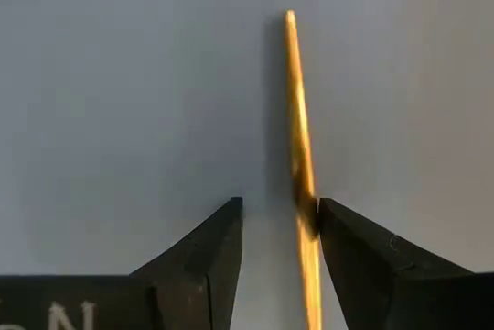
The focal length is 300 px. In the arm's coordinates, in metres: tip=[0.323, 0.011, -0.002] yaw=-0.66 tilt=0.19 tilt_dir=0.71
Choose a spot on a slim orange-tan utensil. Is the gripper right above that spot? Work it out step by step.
Slim orange-tan utensil: pixel (299, 137)
Where the gripper would land: (285, 208)
Gap right in the picture: about 0.004 m
Gap up in the picture: about 0.028 m
Picture right, in the arm's axes = (cos(yaw), sin(yaw)) = (cos(-0.66), sin(-0.66)) = (0.790, -0.613)
Picture up, in the arm's axes = (-sin(yaw), cos(yaw)) = (0.613, 0.790)
Move = gap right * picture right + gap up * picture up = 0.004 * (0.790, -0.613) + 0.028 * (0.613, 0.790) = (0.020, 0.020) m
Target = tip + move = (0.323, 0.011) + (0.020, 0.020) = (0.343, 0.031) m
Distance to move = sqrt(0.020^2 + 0.020^2) = 0.028 m
Lined up (within 0.02 m)? 0.028 >= 0.02, so no
